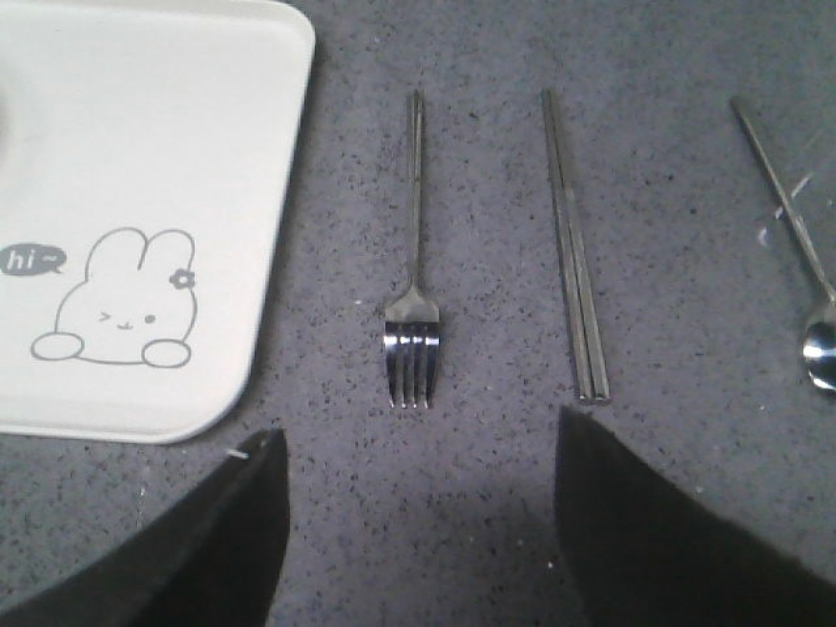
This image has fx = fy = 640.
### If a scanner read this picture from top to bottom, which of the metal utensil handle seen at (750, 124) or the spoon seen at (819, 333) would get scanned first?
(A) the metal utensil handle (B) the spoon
(A)

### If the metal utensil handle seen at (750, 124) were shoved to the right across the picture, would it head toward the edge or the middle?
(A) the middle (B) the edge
(B)

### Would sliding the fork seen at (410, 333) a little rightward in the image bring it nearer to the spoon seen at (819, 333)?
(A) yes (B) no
(A)

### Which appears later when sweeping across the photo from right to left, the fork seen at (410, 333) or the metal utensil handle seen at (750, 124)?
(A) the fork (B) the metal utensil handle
(A)

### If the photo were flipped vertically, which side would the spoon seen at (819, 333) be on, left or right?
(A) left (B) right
(B)

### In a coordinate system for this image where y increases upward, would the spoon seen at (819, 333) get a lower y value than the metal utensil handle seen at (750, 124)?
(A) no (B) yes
(B)

